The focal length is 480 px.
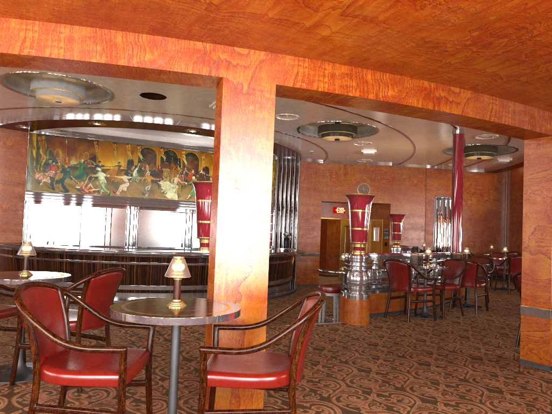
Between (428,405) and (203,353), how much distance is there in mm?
1801

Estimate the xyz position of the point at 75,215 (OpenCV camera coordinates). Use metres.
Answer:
(-4.82, 0.05, 11.49)

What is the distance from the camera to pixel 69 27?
108 inches

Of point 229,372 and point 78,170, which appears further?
point 78,170

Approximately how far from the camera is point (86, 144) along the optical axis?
1143cm

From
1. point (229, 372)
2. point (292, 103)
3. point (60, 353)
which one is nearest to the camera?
point (229, 372)

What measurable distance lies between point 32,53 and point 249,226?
1.58 m

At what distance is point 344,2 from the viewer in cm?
234

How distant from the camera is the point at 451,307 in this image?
773 centimetres

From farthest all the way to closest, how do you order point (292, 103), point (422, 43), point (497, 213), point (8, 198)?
1. point (497, 213)
2. point (8, 198)
3. point (292, 103)
4. point (422, 43)

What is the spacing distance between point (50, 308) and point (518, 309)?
296 inches

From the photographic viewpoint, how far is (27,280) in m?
3.28

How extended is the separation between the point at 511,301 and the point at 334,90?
23.9 ft

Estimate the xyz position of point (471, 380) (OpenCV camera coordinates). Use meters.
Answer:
(1.55, 1.32, 3.79)

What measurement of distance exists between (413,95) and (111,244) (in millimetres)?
9939

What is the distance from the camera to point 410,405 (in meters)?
3.17

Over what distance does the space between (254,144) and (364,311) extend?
11.7 feet

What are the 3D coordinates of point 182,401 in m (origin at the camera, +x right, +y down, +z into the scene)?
(-0.60, 1.21, 3.07)

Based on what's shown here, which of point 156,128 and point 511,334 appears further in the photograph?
point 156,128

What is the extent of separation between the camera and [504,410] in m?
3.14

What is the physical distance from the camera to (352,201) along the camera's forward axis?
5999 mm

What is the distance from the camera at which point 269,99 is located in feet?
9.93
